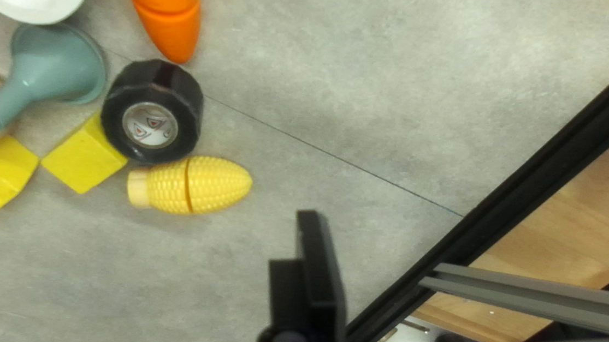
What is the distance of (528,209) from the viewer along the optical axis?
39.0 centimetres

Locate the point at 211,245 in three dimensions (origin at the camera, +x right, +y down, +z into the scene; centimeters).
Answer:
(-7.0, 5.6, 43.8)

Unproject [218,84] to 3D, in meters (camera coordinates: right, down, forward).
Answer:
(-0.051, -0.051, 0.352)

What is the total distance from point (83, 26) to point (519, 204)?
289 millimetres

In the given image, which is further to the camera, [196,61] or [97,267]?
[97,267]

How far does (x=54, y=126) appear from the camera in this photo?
36.6 centimetres

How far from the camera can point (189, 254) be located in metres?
0.444

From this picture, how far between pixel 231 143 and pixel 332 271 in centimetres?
26.7

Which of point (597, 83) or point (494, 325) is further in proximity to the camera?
point (494, 325)

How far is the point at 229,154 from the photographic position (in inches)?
15.14

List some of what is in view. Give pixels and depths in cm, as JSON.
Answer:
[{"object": "yellow toy corn", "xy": [190, 186], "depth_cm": 36.0}]

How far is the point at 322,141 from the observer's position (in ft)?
1.245

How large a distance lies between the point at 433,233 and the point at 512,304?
10.1 centimetres

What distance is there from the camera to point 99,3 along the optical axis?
321 mm

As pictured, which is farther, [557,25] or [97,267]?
[97,267]

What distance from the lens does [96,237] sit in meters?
0.431

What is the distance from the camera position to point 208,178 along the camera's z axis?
1.187ft

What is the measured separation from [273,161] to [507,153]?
150 mm
